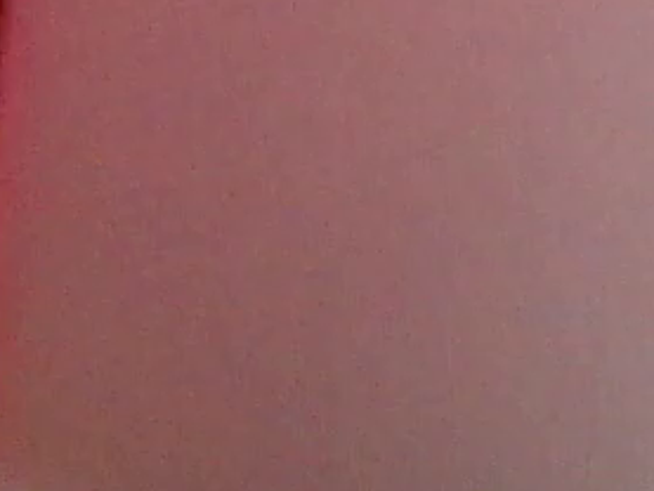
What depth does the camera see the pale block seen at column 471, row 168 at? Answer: about 0.070m
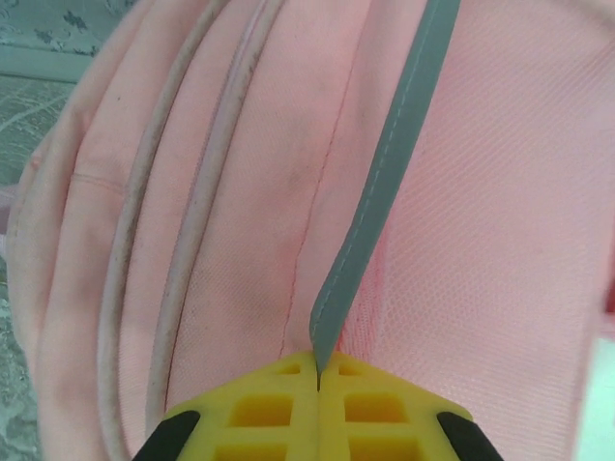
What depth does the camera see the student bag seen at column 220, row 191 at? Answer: about 0.108m
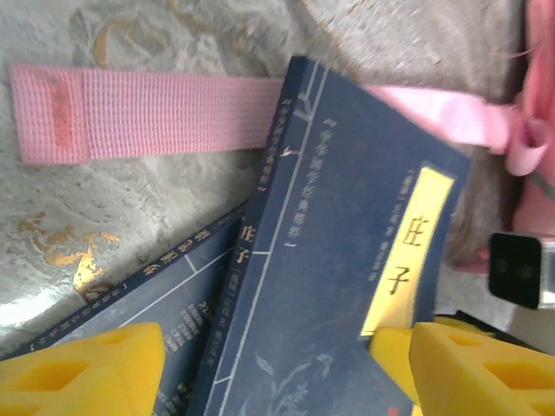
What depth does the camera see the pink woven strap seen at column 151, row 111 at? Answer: about 0.111m
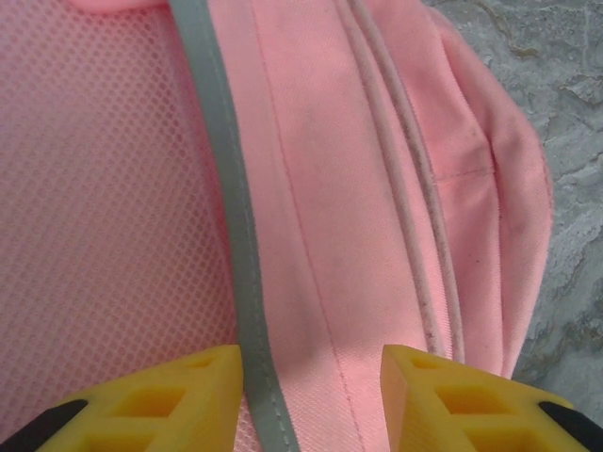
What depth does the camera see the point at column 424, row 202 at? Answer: about 0.127m
